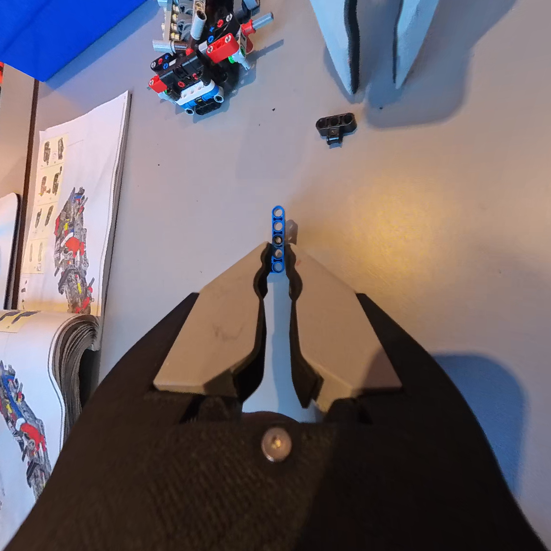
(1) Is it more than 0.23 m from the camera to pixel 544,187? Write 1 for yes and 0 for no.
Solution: 0
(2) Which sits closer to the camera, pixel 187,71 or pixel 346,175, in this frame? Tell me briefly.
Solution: Closer: pixel 346,175
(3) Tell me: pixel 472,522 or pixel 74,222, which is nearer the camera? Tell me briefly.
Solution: Pixel 472,522 is the nearer one.
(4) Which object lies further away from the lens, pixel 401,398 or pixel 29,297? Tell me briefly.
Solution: It would be pixel 29,297.
